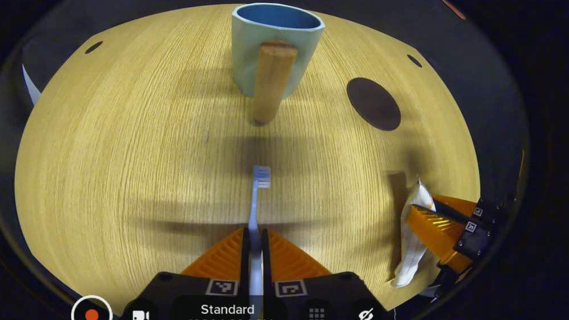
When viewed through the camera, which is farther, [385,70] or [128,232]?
[385,70]

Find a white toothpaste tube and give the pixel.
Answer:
(414, 240)

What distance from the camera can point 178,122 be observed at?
5.96 inches

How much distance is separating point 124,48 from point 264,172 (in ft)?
1.149

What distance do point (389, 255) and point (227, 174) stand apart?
217 mm

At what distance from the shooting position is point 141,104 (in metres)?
0.147

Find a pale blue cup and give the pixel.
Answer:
(278, 43)

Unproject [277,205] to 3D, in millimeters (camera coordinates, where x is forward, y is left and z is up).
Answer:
(151, 5, -44)

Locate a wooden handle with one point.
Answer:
(273, 82)

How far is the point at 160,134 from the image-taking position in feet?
0.472

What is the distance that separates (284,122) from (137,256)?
0.216 meters

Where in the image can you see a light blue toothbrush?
[254, 212]

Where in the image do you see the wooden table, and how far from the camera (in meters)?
(119, 173), 0.123 meters

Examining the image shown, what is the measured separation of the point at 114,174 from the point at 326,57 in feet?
1.060

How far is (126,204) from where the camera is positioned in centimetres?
11.8

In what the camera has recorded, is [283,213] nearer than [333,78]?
Yes

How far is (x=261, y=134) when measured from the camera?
0.547 feet

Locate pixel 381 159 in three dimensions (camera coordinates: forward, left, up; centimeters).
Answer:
(19.0, -11.4, 0.0)

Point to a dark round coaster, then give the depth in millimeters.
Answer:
(373, 104), 217 millimeters

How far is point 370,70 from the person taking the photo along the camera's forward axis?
0.245 m

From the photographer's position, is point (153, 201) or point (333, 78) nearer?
point (153, 201)

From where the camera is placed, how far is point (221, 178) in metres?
0.148

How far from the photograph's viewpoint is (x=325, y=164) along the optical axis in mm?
172
